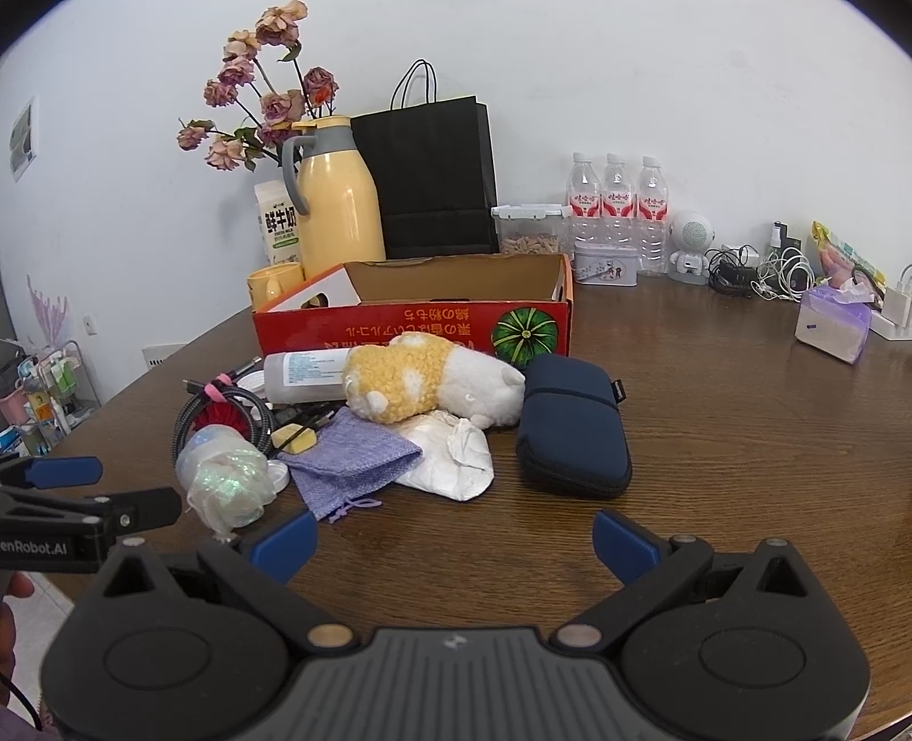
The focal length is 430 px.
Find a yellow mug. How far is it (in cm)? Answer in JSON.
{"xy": [267, 284], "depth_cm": 57.3}
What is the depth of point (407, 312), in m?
0.372
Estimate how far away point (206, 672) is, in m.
0.041
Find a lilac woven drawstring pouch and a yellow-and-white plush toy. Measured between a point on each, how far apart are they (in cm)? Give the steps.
Lilac woven drawstring pouch: at (356, 456), depth ~ 24.6 cm
Yellow-and-white plush toy: at (419, 374), depth ~ 29.4 cm
Offset in the image plane ~ 6.3 cm
Depth offset = 29.4 - 24.6 = 4.8 cm
Distance = sqrt(offset in the image plane**2 + depth offset**2) = sqrt(6.3**2 + 4.8**2) = 7.9 cm
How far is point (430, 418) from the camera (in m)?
0.309
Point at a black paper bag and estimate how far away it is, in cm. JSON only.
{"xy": [428, 158], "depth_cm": 62.5}
